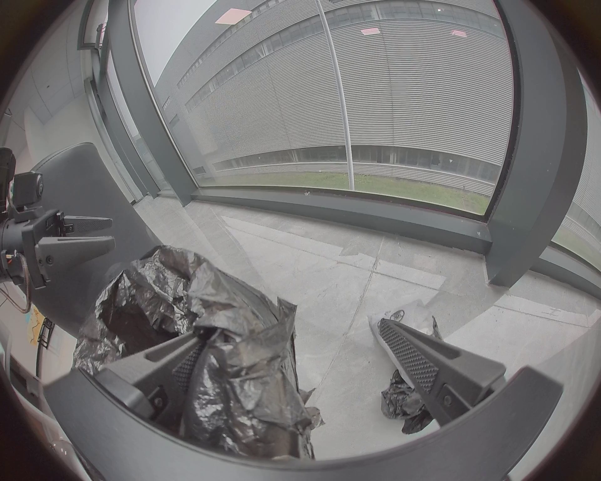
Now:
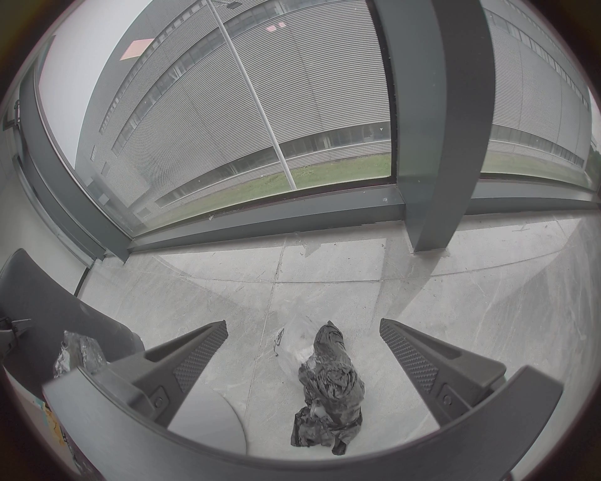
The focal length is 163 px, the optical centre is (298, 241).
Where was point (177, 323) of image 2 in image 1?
[249, 279]
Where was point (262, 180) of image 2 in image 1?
[376, 178]
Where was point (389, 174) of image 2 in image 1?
[482, 213]
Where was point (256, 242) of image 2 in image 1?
[354, 230]
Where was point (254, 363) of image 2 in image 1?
[342, 339]
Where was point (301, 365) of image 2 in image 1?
hidden
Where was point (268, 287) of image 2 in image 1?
[366, 273]
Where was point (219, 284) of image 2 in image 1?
[310, 256]
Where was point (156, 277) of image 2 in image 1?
[226, 229]
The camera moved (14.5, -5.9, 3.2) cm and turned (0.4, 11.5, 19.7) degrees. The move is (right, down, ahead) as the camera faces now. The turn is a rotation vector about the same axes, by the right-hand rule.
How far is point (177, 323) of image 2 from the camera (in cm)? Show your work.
Match in image 1: (249, 279)
Lens distortion: too large to triangulate
Estimated depth ~ 31.6 cm
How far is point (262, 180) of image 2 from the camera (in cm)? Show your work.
Match in image 1: (376, 178)
Lens distortion: too large to triangulate
Estimated depth ~ 38.3 cm
